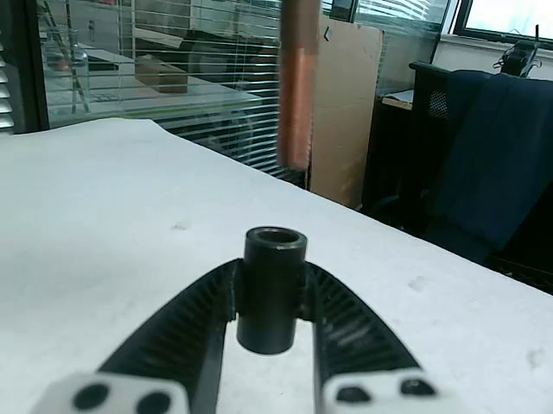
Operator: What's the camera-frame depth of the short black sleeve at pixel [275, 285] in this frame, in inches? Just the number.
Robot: 5.1
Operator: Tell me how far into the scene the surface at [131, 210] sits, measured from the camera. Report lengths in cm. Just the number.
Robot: 42.4
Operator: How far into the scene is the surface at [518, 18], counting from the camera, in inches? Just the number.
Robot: 72.8
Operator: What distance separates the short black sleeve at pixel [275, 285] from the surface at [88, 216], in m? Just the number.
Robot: 0.336
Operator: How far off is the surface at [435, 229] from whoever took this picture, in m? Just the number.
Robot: 0.451
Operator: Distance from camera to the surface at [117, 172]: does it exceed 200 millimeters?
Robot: yes
